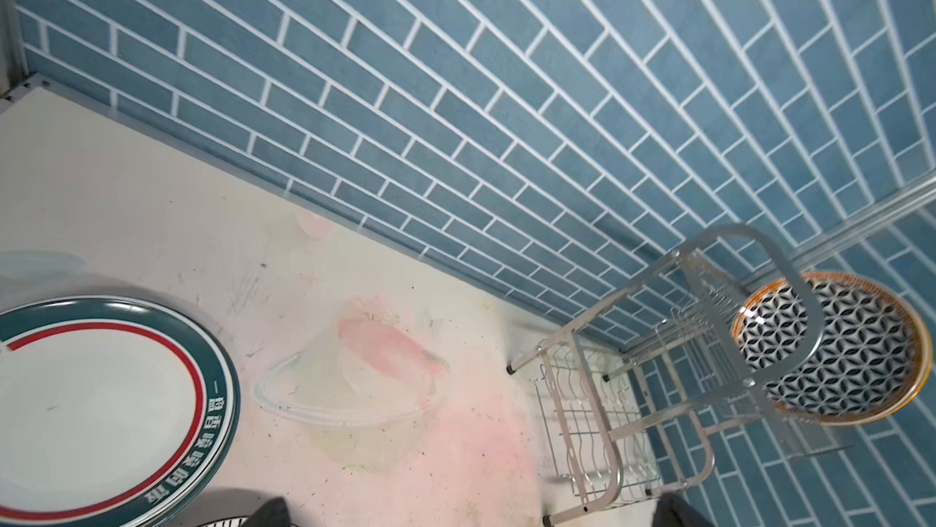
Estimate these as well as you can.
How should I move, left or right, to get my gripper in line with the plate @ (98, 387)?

left

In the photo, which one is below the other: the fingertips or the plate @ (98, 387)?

the fingertips

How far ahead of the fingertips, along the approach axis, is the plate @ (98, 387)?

around 6.6in

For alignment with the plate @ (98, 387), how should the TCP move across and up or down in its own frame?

left 11.7in, down 4.2in

